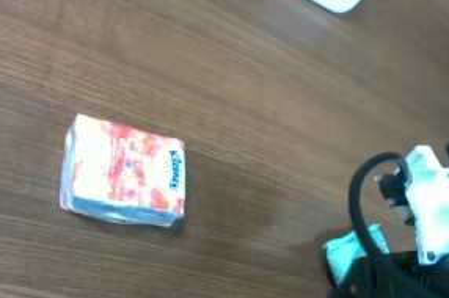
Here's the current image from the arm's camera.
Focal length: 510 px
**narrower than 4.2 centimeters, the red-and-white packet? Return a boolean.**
false

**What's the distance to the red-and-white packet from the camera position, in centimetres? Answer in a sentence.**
Its depth is about 30.6 centimeters.

